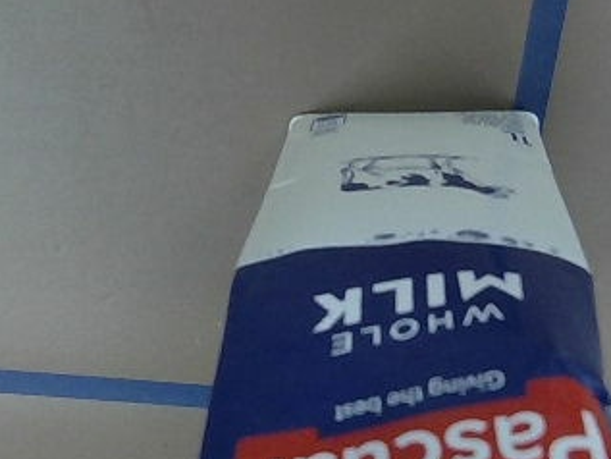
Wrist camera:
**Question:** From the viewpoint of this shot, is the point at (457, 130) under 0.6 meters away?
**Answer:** yes

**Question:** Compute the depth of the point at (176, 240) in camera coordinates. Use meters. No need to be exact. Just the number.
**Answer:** 0.30

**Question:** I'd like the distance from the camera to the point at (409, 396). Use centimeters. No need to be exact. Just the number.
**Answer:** 14

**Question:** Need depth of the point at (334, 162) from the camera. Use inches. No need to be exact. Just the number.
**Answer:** 9

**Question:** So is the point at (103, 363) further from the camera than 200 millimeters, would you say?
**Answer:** yes

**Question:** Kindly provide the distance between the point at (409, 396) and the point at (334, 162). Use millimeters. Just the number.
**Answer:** 91

